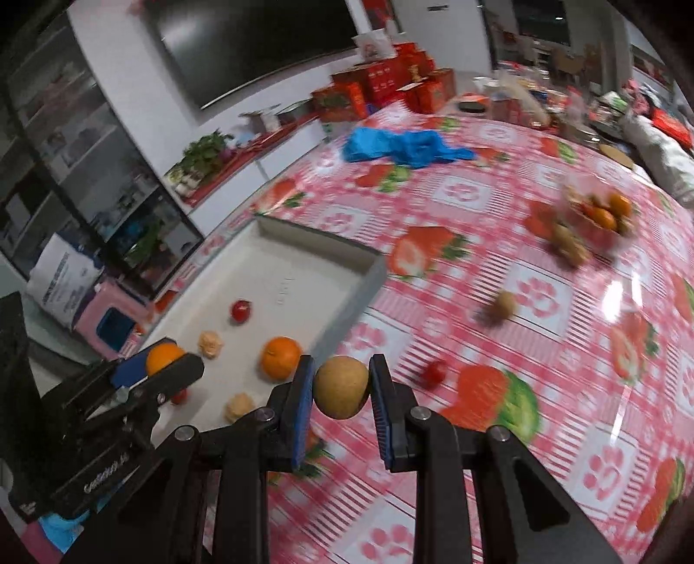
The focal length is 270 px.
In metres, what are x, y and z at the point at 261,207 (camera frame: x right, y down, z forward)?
(-0.118, -0.134, 0.371)

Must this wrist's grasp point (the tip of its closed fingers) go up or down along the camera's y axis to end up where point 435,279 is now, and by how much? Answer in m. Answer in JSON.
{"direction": "up", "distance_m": 0.053}

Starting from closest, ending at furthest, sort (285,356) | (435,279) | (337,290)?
(285,356)
(435,279)
(337,290)

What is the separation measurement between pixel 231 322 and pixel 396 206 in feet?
0.81

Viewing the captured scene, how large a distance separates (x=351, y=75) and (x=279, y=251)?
1.91m

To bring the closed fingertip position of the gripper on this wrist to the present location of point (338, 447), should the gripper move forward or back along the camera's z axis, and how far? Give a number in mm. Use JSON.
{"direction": "forward", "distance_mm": 54}

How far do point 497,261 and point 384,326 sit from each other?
0.14 m

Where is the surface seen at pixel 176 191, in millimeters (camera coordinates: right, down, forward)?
(-967, -618, 1273)

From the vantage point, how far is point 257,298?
295mm

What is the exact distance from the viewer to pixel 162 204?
1187mm

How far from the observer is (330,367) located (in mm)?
107

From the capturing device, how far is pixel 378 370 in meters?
0.10

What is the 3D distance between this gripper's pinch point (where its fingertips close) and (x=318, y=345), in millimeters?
75

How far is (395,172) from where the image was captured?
377mm

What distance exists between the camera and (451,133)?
1.375ft

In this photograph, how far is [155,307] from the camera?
0.986 ft

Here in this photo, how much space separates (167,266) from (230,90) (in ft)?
3.98

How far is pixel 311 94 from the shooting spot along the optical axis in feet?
4.97

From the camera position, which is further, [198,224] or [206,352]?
[198,224]

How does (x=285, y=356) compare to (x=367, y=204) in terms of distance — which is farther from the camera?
(x=367, y=204)

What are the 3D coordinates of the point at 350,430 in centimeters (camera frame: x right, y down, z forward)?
(0.8, 10.4, 18.9)

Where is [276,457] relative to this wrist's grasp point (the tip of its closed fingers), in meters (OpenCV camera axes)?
(-0.019, 0.010, -0.064)

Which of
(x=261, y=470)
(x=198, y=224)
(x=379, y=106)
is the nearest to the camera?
(x=261, y=470)

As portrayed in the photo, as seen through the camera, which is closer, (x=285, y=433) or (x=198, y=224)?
(x=285, y=433)

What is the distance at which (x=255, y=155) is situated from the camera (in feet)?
4.75

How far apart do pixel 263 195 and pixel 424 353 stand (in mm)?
314

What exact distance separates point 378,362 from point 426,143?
399 mm
